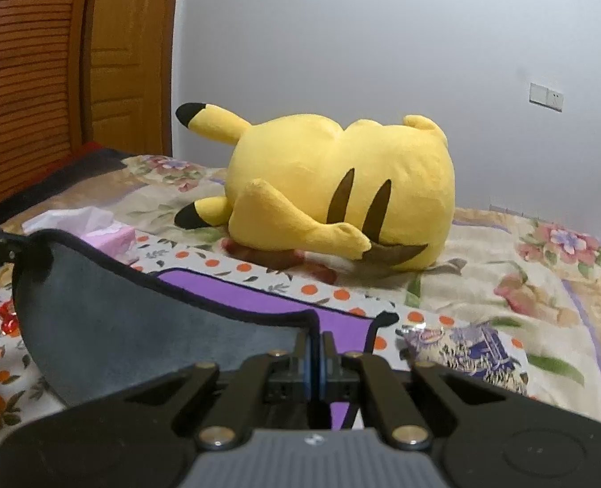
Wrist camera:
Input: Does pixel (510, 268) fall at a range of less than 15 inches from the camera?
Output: No
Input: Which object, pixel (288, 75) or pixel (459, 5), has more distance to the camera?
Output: Pixel (288, 75)
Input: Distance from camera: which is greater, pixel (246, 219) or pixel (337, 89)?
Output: Pixel (337, 89)
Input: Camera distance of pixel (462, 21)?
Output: Roughly 43.1 inches
